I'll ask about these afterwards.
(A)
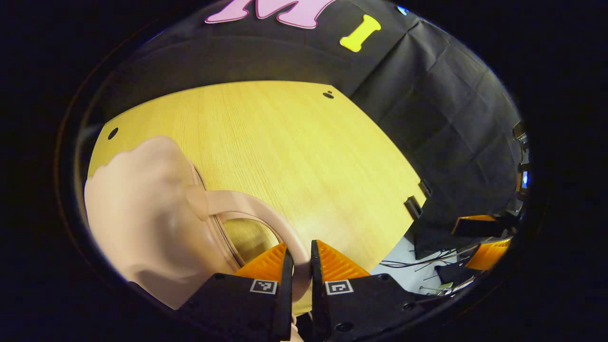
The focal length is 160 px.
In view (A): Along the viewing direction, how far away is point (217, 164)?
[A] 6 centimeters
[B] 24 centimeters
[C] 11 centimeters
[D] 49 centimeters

B

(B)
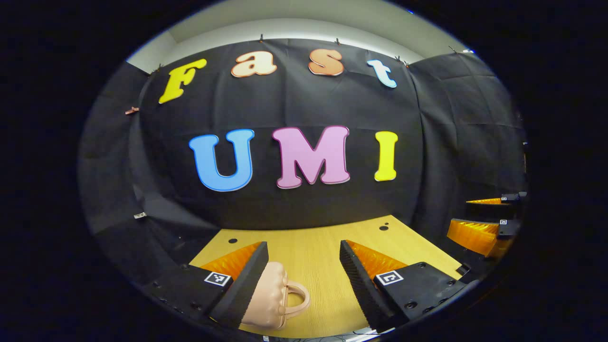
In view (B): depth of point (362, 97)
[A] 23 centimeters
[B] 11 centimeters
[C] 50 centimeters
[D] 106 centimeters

C

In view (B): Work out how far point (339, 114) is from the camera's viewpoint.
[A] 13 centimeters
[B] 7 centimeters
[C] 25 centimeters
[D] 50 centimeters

D

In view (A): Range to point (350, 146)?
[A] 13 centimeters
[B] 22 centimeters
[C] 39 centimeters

C

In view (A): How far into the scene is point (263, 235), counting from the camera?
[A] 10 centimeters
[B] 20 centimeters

B

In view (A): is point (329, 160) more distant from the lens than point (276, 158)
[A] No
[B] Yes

B

